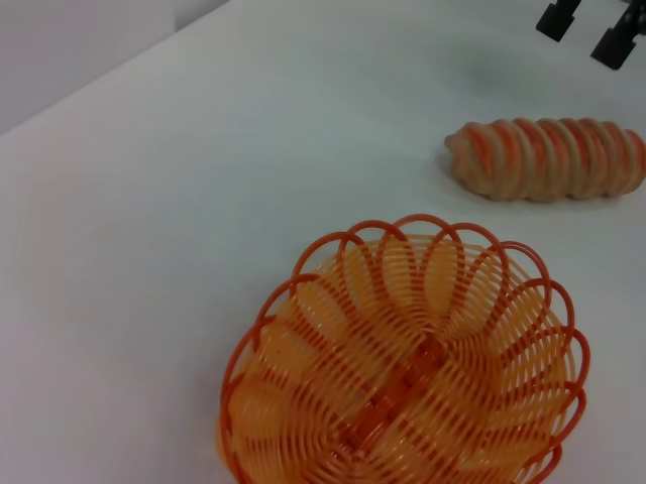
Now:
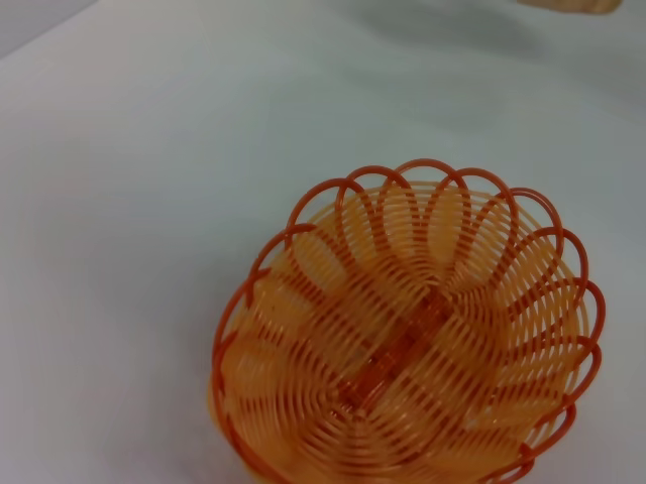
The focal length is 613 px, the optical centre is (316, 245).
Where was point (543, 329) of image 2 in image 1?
[533, 375]
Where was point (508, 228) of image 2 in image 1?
[499, 279]
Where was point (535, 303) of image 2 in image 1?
[526, 350]
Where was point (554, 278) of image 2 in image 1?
[543, 327]
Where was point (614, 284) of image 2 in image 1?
[603, 334]
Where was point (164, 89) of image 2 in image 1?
[179, 147]
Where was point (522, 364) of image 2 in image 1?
[513, 408]
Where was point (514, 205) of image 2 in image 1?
[505, 257]
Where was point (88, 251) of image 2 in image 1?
[106, 298]
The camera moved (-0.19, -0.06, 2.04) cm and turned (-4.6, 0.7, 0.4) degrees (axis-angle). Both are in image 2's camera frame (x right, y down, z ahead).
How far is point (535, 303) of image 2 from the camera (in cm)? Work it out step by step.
Same point in image 1: (526, 350)
Lens distortion: small
Without the rotation = (526, 350) rotated by (4.6, -0.7, -0.4) degrees = (516, 298)
Parallax in x = 516 - 535 = -19 px
Pixels from centre = 516 - 316 = 200 px
Depth = (focal length · move right - pixels from centre · move ahead) / parallax = (613 · (-0.19) - 200 · 2.04) / (-19) = (-116.47 - 408) / (-19) = -524.47 / (-19) = 27.6 cm
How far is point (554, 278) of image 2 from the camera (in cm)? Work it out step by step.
Same point in image 1: (543, 327)
Lens distortion: small
Without the rotation = (543, 327) rotated by (4.6, -0.7, -0.4) degrees = (533, 276)
Parallax in x = 533 - 554 = -21 px
Pixels from centre = 533 - 316 = 217 px
Depth = (focal length · move right - pixels from centre · move ahead) / parallax = (613 · (-0.19) - 217 · 2.04) / (-21) = (-116.47 - 442.68) / (-21) = -559.15 / (-21) = 26.6 cm
